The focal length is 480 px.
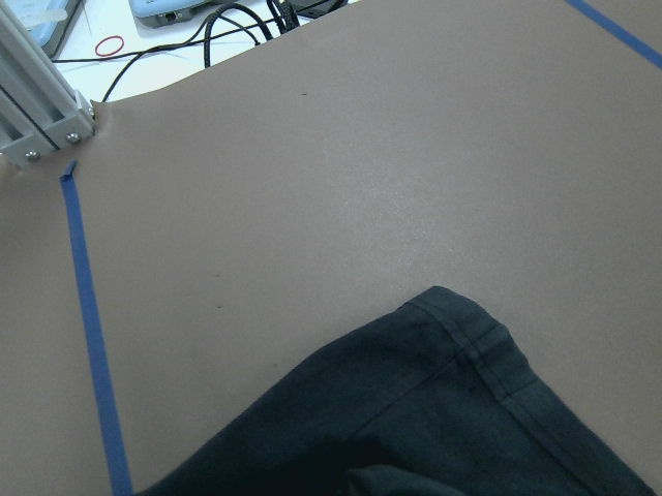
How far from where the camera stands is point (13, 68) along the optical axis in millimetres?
309

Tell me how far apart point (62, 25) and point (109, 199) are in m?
0.47

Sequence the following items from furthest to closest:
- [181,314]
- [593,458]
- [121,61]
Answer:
[121,61]
[181,314]
[593,458]

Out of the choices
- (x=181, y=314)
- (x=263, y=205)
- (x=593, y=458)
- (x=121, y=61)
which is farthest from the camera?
(x=121, y=61)

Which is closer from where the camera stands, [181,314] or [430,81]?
[181,314]

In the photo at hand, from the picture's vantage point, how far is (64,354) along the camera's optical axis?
27.8cm

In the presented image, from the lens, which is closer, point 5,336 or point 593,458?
point 593,458

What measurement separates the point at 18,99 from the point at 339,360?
0.28 m

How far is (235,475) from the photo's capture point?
0.717 feet

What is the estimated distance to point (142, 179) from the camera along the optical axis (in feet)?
1.12

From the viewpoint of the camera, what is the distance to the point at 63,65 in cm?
63.4

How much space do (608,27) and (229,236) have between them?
12.08 inches

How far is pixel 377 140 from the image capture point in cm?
32.4

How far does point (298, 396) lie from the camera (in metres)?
0.23

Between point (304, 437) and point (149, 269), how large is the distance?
0.487 ft

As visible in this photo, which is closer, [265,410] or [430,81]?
[265,410]

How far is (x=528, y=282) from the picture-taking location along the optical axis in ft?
0.83

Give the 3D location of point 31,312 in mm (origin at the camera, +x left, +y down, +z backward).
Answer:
(188, 41, -298)

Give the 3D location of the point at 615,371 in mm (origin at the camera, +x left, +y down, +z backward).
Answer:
(-133, 59, -223)

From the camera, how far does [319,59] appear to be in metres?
0.38

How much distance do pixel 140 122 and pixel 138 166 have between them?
0.05m

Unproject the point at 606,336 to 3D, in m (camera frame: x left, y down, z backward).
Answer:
(-0.133, 0.044, -0.232)

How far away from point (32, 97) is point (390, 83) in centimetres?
25.1
